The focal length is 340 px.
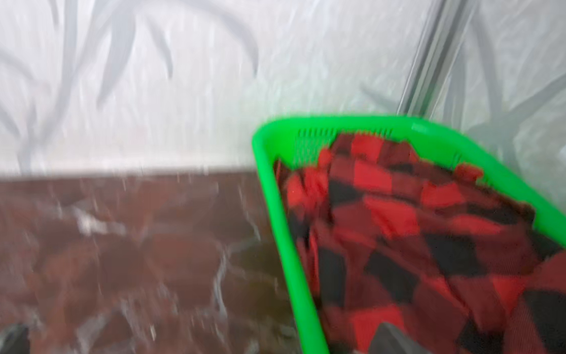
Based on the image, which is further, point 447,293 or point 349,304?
point 447,293

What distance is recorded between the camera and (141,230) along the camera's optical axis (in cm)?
40.9

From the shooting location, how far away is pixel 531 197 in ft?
1.33

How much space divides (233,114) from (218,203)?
13.9 cm

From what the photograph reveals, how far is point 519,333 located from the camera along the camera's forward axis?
12.08 inches

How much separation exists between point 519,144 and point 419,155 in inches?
3.78

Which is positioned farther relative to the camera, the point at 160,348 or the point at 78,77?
the point at 78,77

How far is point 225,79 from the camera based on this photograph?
493mm

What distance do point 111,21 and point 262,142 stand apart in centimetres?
25.0

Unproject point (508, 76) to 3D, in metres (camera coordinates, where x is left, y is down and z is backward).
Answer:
(-0.246, -0.111, -0.460)

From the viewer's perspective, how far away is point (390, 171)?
452 mm

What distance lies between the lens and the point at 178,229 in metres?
0.42

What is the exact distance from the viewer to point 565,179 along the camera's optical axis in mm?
419

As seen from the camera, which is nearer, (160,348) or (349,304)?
(349,304)

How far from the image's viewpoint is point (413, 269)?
1.154 ft

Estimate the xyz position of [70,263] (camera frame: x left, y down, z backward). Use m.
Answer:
(0.241, 0.095, -0.355)

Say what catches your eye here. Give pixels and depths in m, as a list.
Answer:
- green basket (294, 257): 0.302 m
- red-and-black check long sleeve shirt (433, 257): 0.364 m

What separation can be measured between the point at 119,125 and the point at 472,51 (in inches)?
19.23
